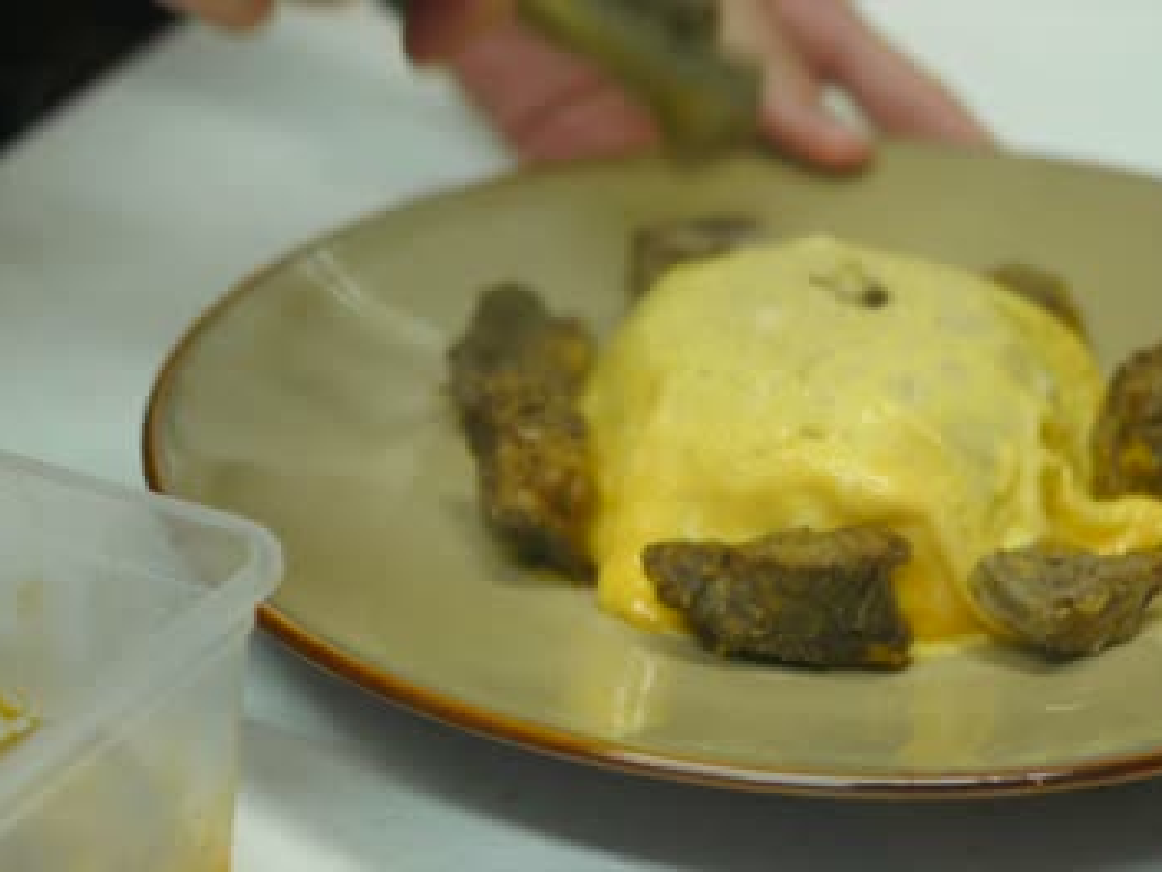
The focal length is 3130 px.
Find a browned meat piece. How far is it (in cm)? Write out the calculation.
Location: (526, 424)
Endpoints: (503, 285), (552, 566)
Apparent span = √((552 - 503)² + (566 - 285)²) = 285 px
True span ≈ 5.5 cm
Distance from the camera = focal length · true span / apparent span = 3130 · 5.5 / 285 = 60.4 cm
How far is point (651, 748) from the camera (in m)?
0.509
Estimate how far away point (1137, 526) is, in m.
0.591
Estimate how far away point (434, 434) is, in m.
0.625
